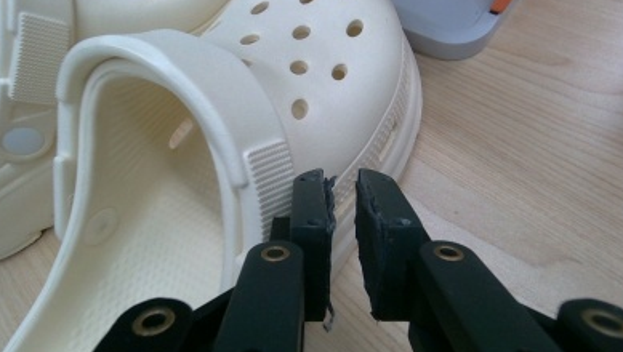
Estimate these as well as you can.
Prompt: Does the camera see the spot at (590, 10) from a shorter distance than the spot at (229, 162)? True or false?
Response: false

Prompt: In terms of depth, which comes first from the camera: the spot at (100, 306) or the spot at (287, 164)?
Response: the spot at (287, 164)

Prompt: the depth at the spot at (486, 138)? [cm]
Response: 17.7 centimetres

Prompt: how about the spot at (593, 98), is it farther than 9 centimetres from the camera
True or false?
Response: true

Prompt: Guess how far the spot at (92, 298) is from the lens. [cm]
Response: 17.1 centimetres

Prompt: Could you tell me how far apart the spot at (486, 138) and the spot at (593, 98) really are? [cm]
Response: 5.8 centimetres

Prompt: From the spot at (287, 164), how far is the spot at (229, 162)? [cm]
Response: 1.6 centimetres

